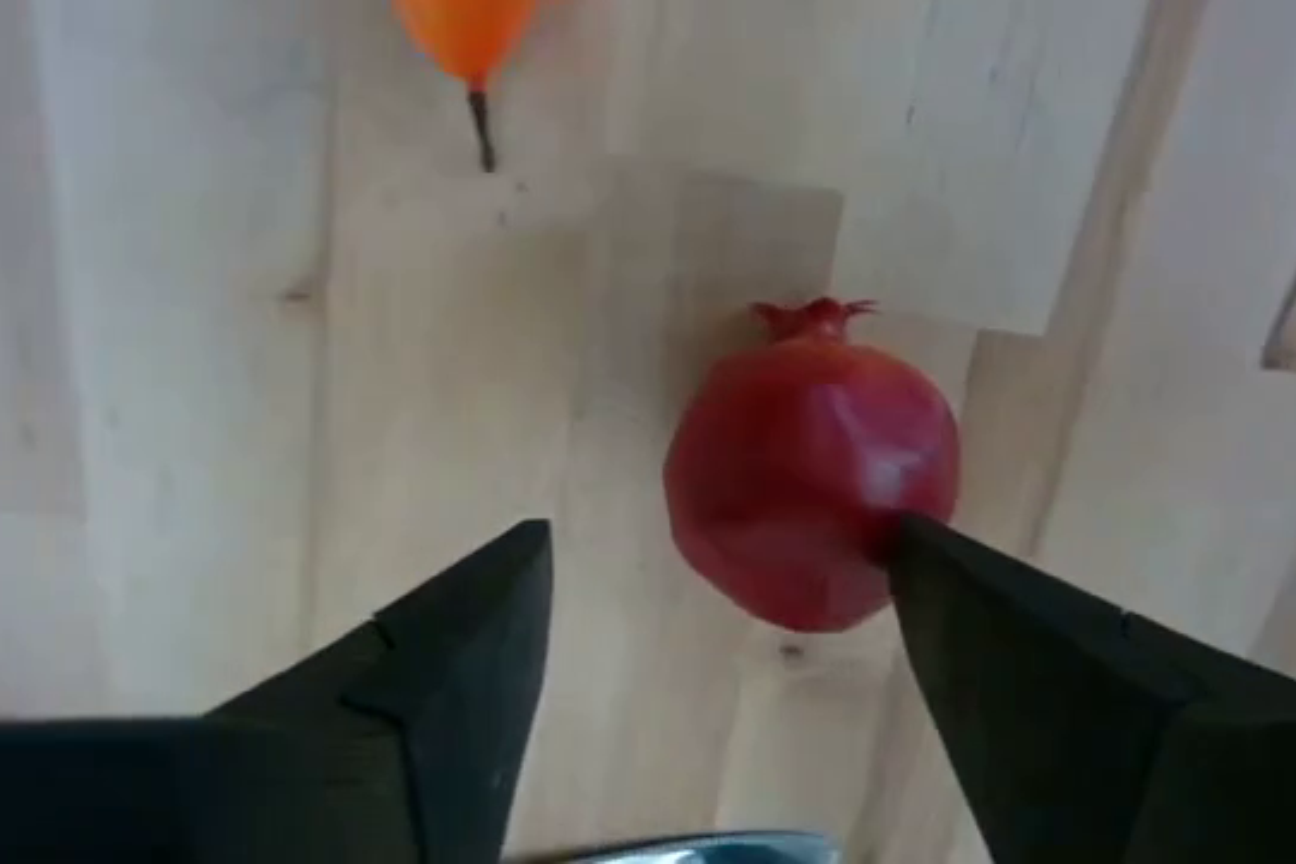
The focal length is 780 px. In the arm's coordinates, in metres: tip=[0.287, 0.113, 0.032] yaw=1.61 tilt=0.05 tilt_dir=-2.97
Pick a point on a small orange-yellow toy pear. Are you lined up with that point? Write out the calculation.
Small orange-yellow toy pear: at (474, 37)
Going straight down, the gripper lands at: (736, 559)
Offset right in the image ~ -0.037 m
Offset up in the image ~ 0.070 m
Image right, in the arm's axes = (cos(yaw), sin(yaw)) = (cos(1.61), sin(1.61)) = (-0.039, 0.999)
Image up, in the arm's axes = (-sin(yaw), cos(yaw)) = (-0.999, -0.039)
Move = offset right * image right + offset up * image up = -0.037 * (-0.039, 0.999) + 0.070 * (-0.999, -0.039) = (-0.068, -0.040) m
Goal = tip + move = (0.287, 0.113) + (-0.068, -0.040) = (0.219, 0.073) m
Distance to move = sqrt((-0.068)**2 + (-0.040)**2) = 0.079 m
Lined up (within 0.02 m)? 0.079 >= 0.02, so no
